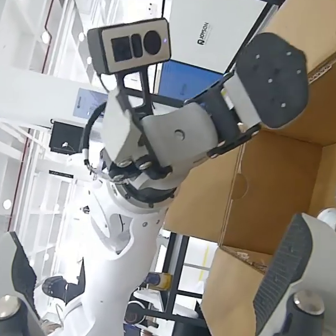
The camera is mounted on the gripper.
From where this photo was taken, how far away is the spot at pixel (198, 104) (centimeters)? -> 21.9 cm or so.
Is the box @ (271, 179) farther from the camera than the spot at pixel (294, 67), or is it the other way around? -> The box @ (271, 179), it's more distant.
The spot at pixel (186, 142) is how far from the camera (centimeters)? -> Roughly 21.1 cm.
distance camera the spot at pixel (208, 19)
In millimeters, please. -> It's 2973 mm away.
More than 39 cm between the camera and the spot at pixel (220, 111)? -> No
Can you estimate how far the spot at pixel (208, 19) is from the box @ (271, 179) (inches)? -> About 115.0 in apart.
